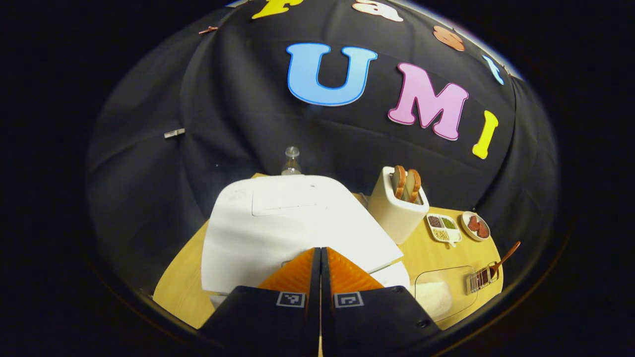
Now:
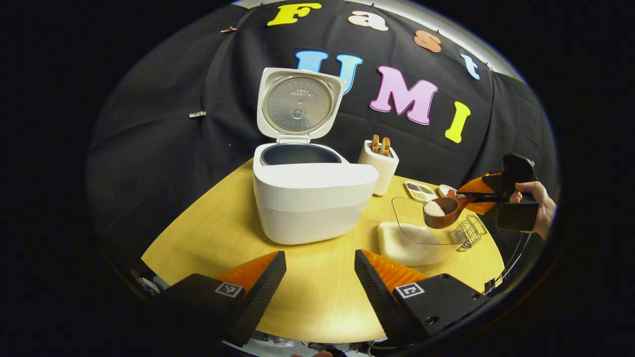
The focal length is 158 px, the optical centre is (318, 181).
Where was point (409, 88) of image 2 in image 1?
[436, 93]
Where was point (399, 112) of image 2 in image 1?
[424, 124]
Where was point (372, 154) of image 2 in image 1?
[396, 202]
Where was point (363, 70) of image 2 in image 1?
[379, 68]
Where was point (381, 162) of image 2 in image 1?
[407, 213]
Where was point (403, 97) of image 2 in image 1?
[429, 105]
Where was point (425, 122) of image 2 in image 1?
[454, 137]
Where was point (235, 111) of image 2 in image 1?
[218, 126]
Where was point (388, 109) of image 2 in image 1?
[411, 121]
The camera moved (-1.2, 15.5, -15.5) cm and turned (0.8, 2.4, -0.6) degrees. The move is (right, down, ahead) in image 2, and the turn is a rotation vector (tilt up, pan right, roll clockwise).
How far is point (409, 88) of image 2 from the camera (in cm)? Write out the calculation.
Same point in image 1: (436, 93)
Lens distortion: too large to triangulate
Depth ≈ 57.5 cm
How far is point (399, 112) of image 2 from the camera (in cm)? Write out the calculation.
Same point in image 1: (424, 124)
Lens distortion: too large to triangulate
Depth ≈ 65.3 cm
